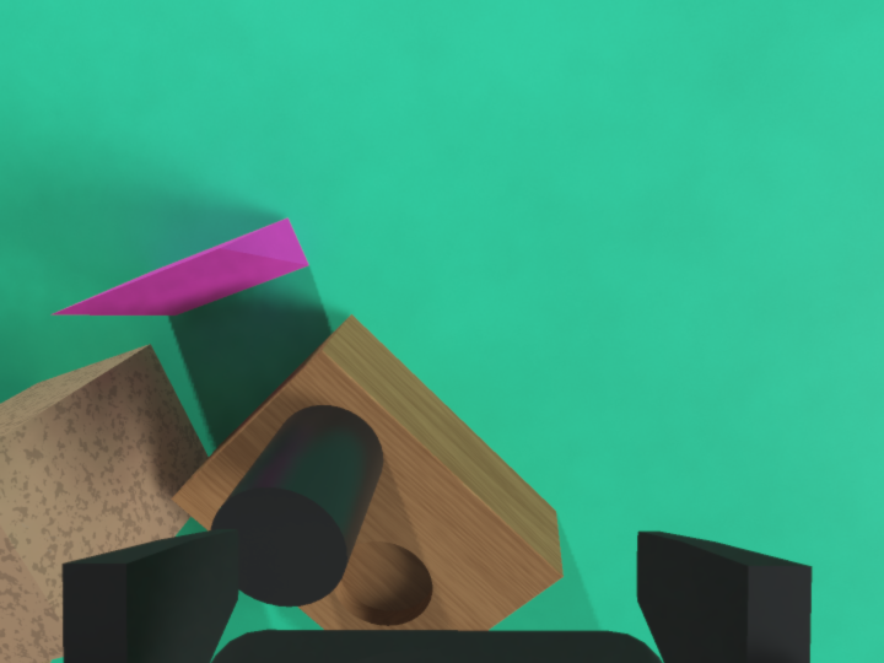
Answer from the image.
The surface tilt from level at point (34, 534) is 90°.
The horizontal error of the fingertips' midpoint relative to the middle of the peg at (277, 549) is 5.3 cm.
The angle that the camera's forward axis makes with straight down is 19°.
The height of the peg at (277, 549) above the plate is 5.7 cm.
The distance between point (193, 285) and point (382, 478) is 10.3 cm.
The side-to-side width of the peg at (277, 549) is 4.3 cm.
